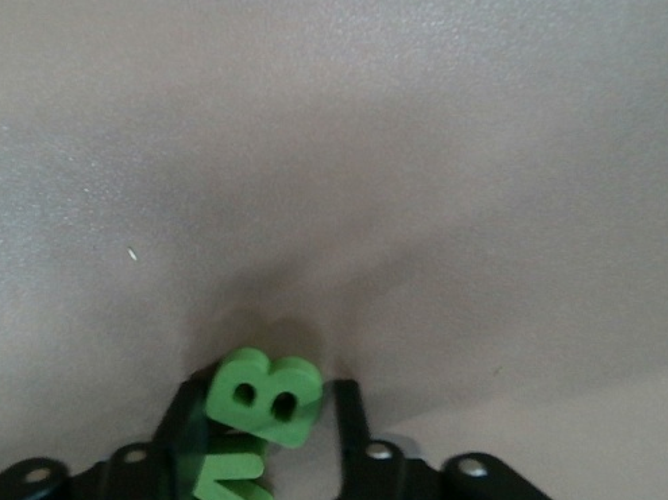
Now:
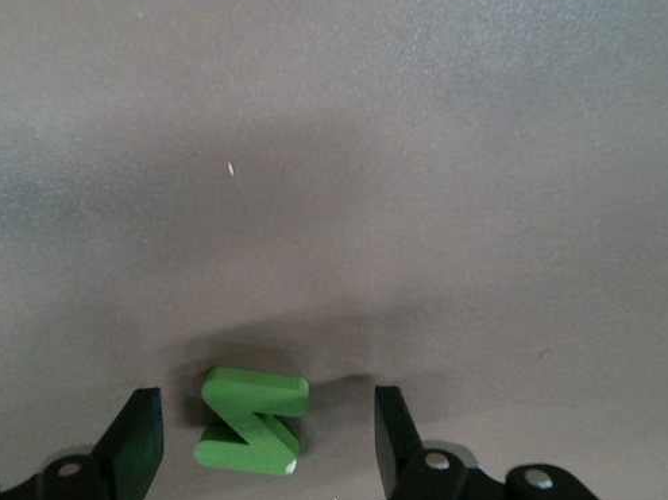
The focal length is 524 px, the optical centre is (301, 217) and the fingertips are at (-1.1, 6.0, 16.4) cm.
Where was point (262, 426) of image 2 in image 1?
[228, 492]
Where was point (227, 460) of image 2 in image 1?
out of view
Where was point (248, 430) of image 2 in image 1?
[215, 497]
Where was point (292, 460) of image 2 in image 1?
out of view
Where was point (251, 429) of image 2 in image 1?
[218, 496]
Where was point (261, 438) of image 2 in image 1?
out of view
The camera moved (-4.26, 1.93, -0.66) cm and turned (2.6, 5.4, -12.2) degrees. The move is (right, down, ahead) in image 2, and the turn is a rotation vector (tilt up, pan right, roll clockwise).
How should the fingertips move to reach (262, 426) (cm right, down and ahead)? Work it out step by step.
In image 1: (228, 492)
Lens distortion: small
Corrected for the turn = (228, 492) rotated by (-2.6, -5.4, 12.2) degrees = (112, 502)
Parallax in x = 112 - 262 = -150 px
Pixels from centre = 112 - 301 = -189 px
Depth = (focal length × move right - pixels from centre × move ahead) / parallax = (524 × (-4.26) - (-189) × (-0.66)) / (-150) = (-2232.24 - 124.74) / (-150) = -2356.98 / (-150) = 15.7 cm
Right of the camera = (x - centre x) × depth / focal length = (262 - 301) × 15.7 / 524 = -1.2 cm
Down from the camera = (y - centre y) × depth / focal length = (426 - 217) × 15.7 / 524 = 6.3 cm
Offset = (right, down, depth) - fingertips = (-1.2, 6.3, 15.7) - (-1.1, 6.0, 16.4) = (-0.1, 0.3, -0.7) cm
Would the fingertips close on that exact spot? yes
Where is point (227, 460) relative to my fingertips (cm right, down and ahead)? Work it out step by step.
In image 1: out of view, so can't triangulate
Estimated depth ≈ 15.9 cm
Right of the camera = (x - centre x) × depth / focal length = (227 - 301) × 15.9 / 524 = -2.2 cm
Down from the camera = (y - centre y) × depth / focal length = (460 - 217) × 15.9 / 524 = 7.4 cm
Offset = (right, down, depth) - fingertips = (-2.2, 7.4, 15.9) - (-1.1, 6.0, 16.4) = (-1.1, 1.4, -0.5) cm
Would the fingertips close on that exact spot? maybe
